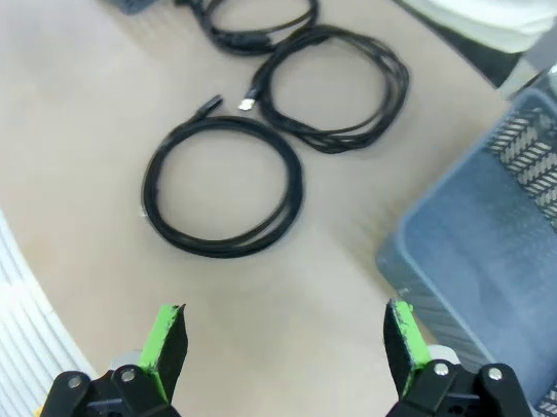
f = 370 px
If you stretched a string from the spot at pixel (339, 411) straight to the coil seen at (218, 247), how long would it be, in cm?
Roughly 21.1cm.
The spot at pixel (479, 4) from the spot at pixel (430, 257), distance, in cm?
Roughly 33.2cm.
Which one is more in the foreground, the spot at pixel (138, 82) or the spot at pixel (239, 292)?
The spot at pixel (239, 292).
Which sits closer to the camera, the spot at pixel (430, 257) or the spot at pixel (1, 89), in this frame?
The spot at pixel (430, 257).
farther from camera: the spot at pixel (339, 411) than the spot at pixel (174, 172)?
No.
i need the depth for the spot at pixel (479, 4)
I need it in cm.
Roughly 38.1cm.
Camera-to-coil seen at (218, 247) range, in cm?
Roughly 37.1cm.
